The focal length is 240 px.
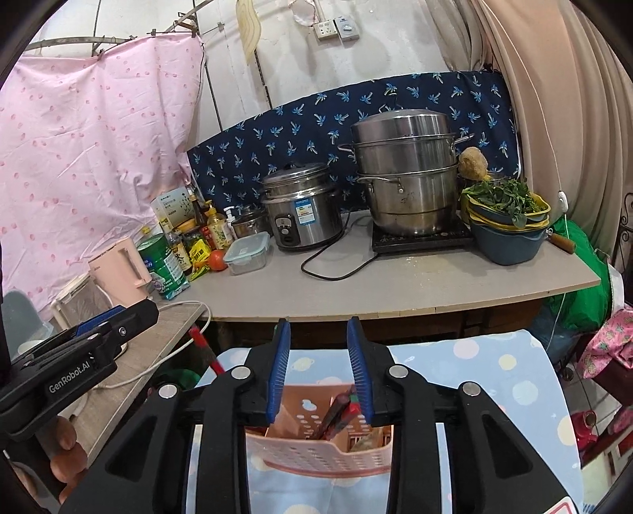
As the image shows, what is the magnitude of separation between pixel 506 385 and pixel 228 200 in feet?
4.076

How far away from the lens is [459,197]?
1.934 ft

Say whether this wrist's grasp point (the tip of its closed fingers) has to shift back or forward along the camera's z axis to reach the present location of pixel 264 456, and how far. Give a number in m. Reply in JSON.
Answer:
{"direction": "forward", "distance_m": 0.105}

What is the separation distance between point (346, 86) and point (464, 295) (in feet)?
2.670

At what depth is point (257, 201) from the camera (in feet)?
3.616

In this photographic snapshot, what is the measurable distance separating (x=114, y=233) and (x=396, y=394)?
0.984 m

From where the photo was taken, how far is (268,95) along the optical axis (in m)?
0.900

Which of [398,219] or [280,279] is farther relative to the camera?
[280,279]

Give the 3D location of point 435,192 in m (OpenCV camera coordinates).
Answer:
(0.287, -0.180, 0.535)

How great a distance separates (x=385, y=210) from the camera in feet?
2.006

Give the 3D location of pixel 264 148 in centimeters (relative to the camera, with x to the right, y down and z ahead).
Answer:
(-22.8, -49.4, 93.2)

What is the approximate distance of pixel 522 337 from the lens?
321 mm

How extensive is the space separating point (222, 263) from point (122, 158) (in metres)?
0.633

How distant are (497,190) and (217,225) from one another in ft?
3.177

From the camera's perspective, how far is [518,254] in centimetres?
43.6

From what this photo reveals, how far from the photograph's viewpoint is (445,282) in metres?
0.490

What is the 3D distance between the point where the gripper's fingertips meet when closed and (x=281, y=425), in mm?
189

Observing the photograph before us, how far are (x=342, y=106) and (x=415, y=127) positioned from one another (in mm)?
441

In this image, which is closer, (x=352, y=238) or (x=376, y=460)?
(x=376, y=460)

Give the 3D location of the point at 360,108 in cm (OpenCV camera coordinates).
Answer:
(15.6, -58.5, 76.8)

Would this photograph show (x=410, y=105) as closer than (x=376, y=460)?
No

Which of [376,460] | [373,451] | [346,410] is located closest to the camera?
[346,410]

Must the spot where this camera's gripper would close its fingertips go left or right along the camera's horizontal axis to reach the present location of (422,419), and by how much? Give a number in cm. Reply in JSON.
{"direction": "right", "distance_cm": 2.9}

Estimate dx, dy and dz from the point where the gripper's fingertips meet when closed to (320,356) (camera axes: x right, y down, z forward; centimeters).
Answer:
(0.3, 13.6, 31.5)

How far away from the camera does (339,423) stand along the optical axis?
0.456 feet

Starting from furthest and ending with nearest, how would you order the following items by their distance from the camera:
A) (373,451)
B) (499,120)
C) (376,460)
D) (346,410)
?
(499,120) > (376,460) > (373,451) > (346,410)

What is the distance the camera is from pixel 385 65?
29.04 inches
